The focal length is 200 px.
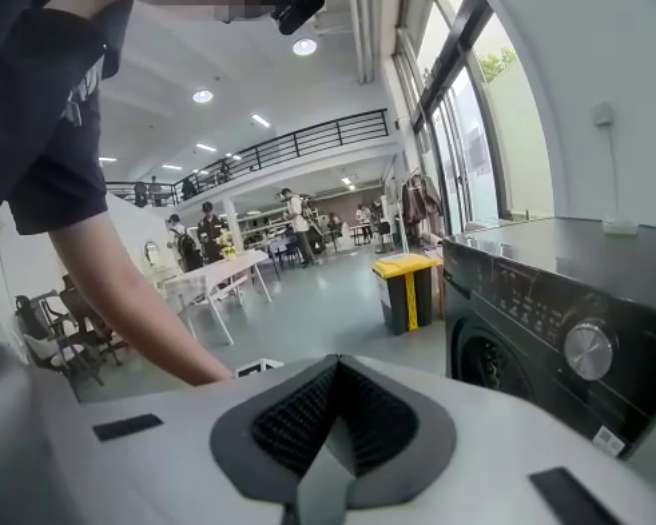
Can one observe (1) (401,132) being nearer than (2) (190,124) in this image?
Yes

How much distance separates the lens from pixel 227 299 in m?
3.35

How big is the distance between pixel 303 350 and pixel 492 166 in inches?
97.18

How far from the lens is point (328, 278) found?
134.12 inches

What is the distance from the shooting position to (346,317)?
6.537 ft

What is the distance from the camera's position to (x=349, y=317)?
1980 mm

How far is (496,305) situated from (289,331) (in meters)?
1.89

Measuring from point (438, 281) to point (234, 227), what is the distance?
5638mm

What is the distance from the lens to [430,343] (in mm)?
1289

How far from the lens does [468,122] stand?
172.5cm

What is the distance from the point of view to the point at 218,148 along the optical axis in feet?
16.41

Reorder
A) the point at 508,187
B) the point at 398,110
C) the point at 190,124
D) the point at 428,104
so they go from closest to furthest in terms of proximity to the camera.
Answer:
the point at 508,187
the point at 428,104
the point at 398,110
the point at 190,124

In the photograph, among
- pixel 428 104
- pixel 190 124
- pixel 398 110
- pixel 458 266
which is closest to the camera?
pixel 458 266

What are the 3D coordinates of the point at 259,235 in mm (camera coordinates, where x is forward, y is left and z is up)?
(5747, 2000, 777)

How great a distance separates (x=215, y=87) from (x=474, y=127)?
617.2cm

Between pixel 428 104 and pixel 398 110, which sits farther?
pixel 398 110

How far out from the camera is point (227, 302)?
3185mm

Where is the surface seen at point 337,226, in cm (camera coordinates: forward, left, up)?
(578.6, -26.9, 105.4)

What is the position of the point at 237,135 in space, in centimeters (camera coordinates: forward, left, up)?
(489.2, 261.6, 355.4)

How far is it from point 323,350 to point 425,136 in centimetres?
414.2

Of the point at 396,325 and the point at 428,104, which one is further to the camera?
the point at 428,104

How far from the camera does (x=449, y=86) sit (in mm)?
1792

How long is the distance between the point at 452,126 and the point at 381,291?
246.5 centimetres
